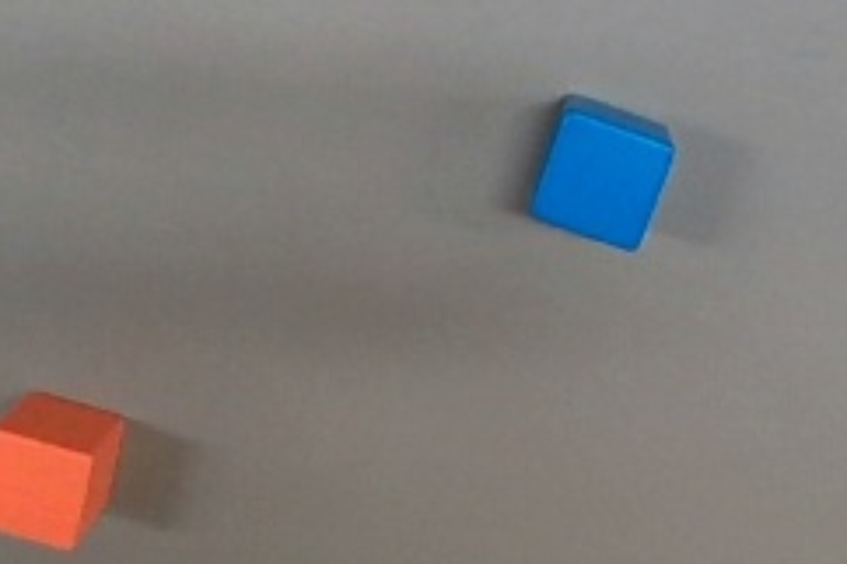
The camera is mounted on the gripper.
- To grasp the blue block at (607, 169), what opening width is needed, in m? Just the number.
= 0.049
- What is the depth value of the blue block at (607, 169), in m? Just the number.
= 0.573
